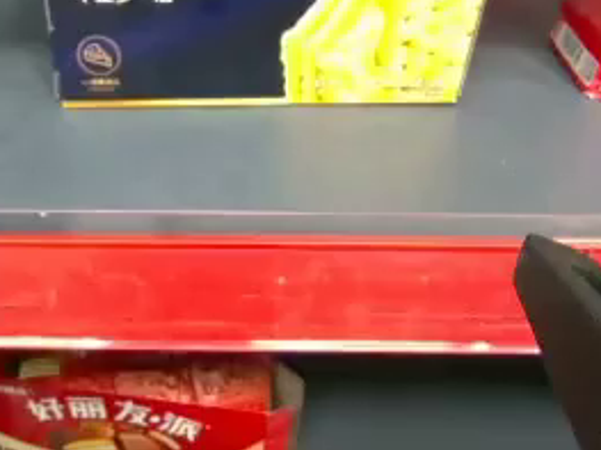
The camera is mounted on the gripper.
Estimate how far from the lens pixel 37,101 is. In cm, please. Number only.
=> 29.7
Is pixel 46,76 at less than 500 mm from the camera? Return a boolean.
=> True
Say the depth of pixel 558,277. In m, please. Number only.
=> 0.116
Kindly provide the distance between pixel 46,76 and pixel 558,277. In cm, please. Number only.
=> 25.8
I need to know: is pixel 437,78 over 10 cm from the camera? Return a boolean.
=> True
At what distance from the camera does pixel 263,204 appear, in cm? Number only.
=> 25.4
